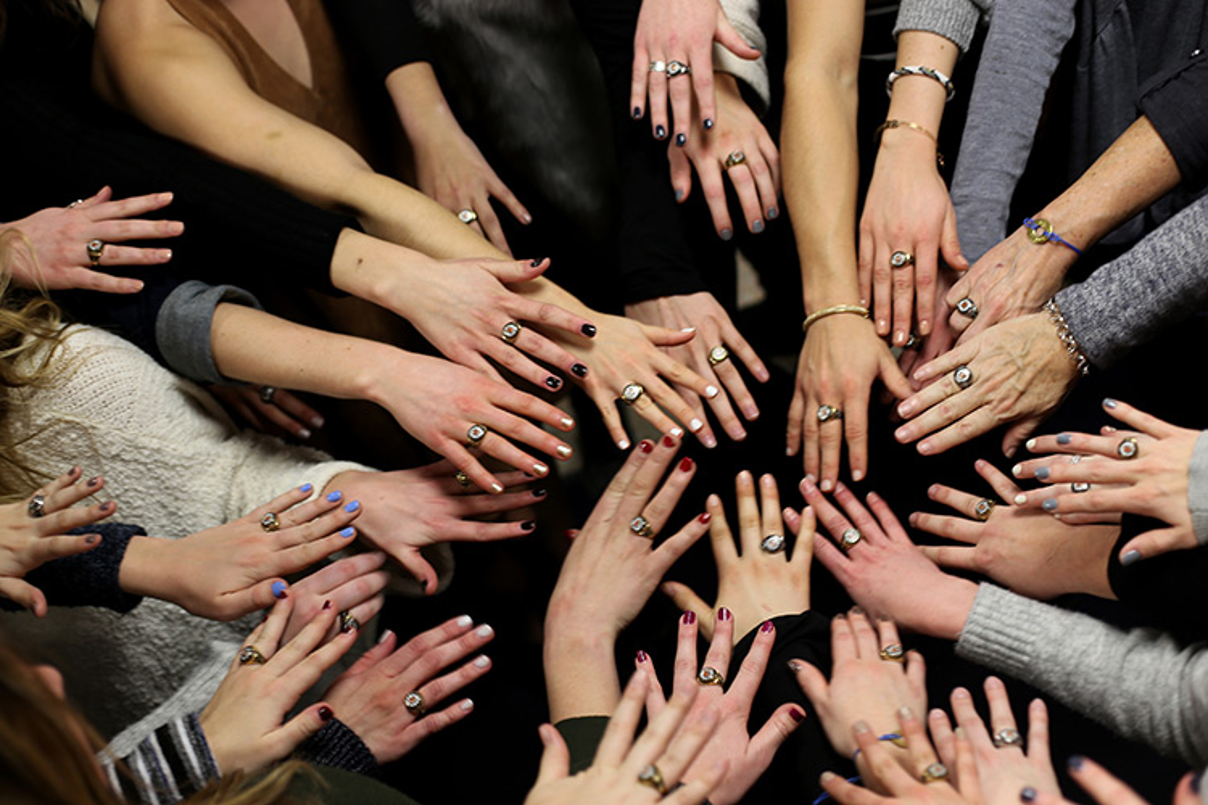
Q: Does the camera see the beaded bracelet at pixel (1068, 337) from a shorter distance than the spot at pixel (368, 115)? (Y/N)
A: Y
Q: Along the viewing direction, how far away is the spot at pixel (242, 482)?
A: about 111.4 cm
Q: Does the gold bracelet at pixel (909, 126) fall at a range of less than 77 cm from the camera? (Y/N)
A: N
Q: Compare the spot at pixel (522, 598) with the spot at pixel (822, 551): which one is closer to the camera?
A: the spot at pixel (822, 551)
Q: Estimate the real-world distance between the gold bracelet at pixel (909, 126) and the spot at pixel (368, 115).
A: about 53.2 cm
